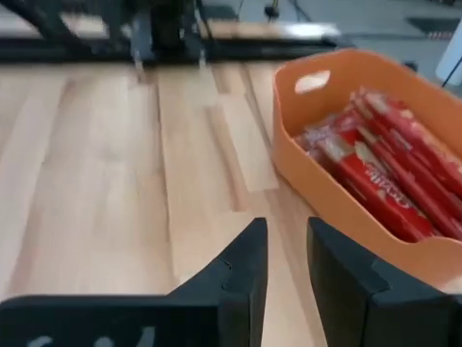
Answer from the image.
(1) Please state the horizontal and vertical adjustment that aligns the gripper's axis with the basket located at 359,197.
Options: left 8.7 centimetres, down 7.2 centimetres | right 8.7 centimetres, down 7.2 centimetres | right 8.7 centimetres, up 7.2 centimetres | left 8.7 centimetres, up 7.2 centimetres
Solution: right 8.7 centimetres, down 7.2 centimetres
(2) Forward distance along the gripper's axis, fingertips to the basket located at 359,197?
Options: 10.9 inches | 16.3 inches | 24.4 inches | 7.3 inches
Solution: 7.3 inches
